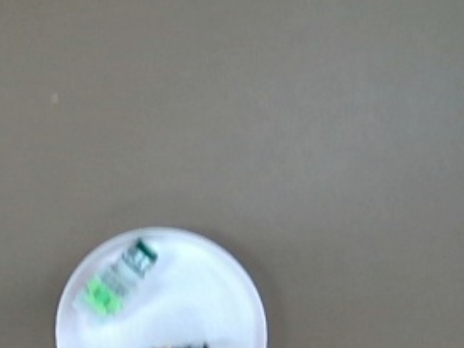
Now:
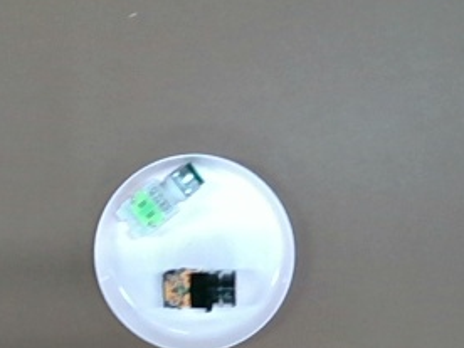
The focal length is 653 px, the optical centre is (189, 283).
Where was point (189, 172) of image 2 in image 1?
[139, 249]
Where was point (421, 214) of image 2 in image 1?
[391, 251]
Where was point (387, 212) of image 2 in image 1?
[355, 255]
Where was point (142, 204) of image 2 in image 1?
[96, 291]
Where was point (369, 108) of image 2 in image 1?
[316, 151]
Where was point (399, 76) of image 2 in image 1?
[341, 113]
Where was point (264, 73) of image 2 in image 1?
[201, 133]
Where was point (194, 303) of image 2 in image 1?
out of view
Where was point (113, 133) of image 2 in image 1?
[56, 222]
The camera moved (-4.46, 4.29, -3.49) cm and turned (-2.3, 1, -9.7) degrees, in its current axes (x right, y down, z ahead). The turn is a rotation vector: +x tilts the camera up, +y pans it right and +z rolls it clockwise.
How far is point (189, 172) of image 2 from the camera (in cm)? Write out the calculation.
In image 1: (139, 249)
Lens distortion: small
Without the rotation = (139, 249) rotated by (2.3, -1, 9.7) degrees = (136, 214)
Parallax in x = 136 − 189 = -53 px
Pixels from centre = 136 − 189 = -53 px
Depth = (focal length × move right − pixels from centre × move ahead) ÷ parallax = (653 × (-4.46) − (-53) × (-3.49)) ÷ (-53) = (-2912.38 − 184.97) ÷ (-53) = -3097.35 ÷ (-53) = 58.4 cm
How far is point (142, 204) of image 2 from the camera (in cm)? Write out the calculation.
In image 1: (96, 291)
Lens distortion: small
Without the rotation = (96, 291) rotated by (2.3, -1, 9.7) degrees = (87, 248)
Parallax in x = 87 − 142 = -55 px
Pixels from centre = 87 − 189 = -102 px
Depth = (focal length × move right − pixels from centre × move ahead) ÷ parallax = (653 × (-4.46) − (-102) × (-3.49)) ÷ (-55) = (-2912.38 − 355.98) ÷ (-55) = -3268.36 ÷ (-55) = 59.4 cm
